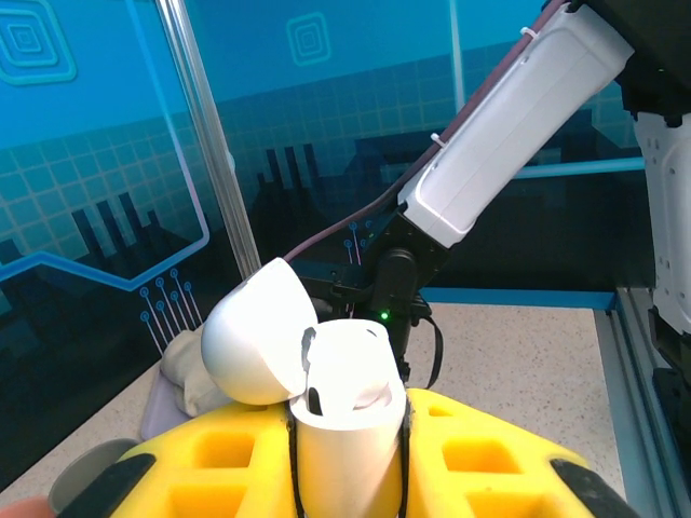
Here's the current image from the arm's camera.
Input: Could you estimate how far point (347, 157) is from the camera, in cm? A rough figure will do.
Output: About 78 cm.
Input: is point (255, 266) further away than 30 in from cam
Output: yes
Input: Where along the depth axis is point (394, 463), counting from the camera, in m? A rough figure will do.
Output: I'd say 0.07 m.
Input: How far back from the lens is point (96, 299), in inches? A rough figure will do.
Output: I'd say 26 in.
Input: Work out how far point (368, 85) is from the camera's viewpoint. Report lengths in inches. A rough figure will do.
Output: About 28 in from the camera.
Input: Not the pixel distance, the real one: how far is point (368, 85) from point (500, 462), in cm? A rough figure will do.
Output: Looks like 72 cm.
